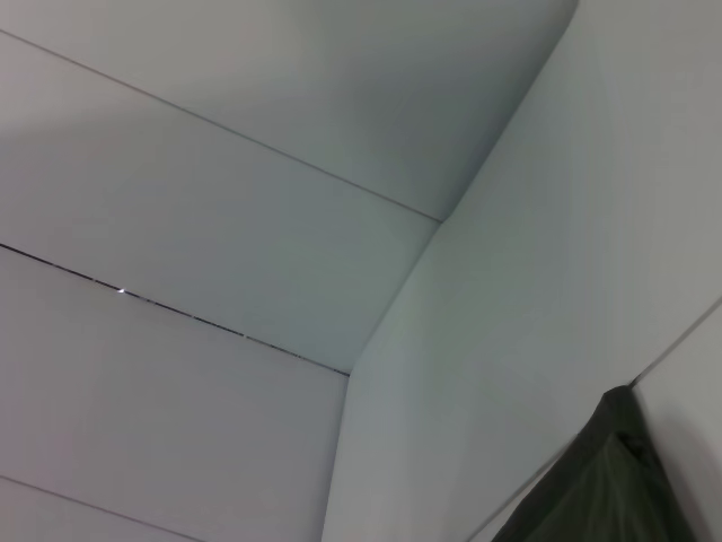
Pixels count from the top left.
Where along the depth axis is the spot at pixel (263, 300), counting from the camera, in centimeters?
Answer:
120.9 cm
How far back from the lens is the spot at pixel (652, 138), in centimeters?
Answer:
56.6 cm
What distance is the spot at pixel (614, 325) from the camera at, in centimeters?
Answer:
51.0 cm
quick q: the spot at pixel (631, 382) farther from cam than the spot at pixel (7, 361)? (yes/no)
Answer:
no
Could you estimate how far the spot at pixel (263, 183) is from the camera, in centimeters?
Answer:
106.3 cm
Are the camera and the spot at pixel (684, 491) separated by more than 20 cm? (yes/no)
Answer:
yes
